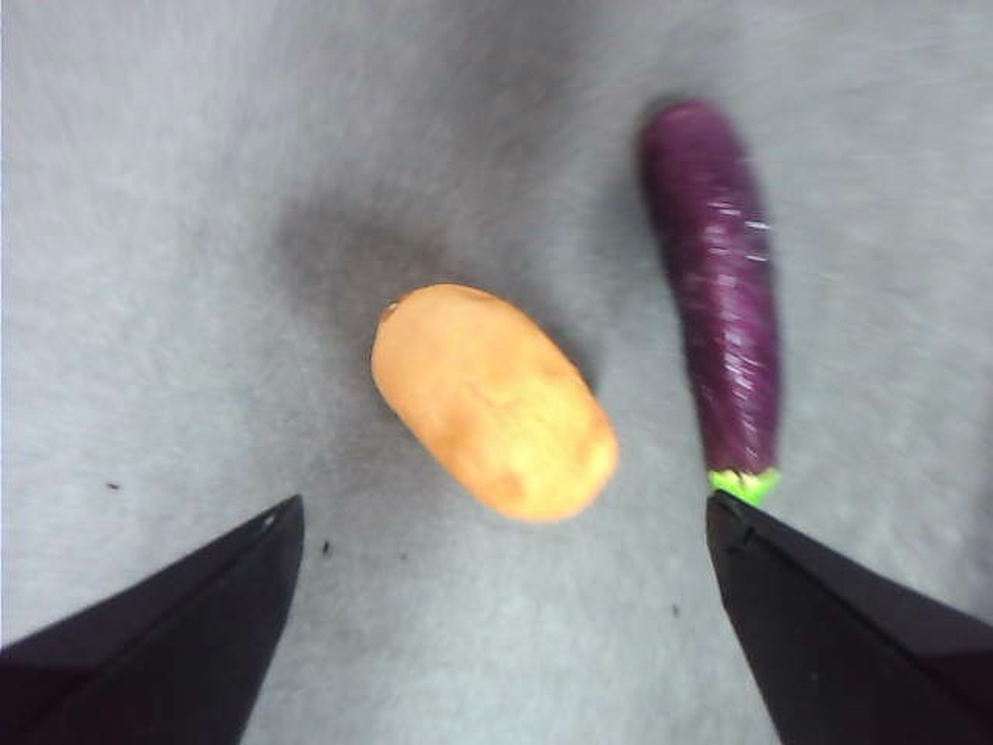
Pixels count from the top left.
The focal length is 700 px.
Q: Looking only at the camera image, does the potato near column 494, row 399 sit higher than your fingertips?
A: Yes.
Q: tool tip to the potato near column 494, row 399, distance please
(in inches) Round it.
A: The gap is 3 in.
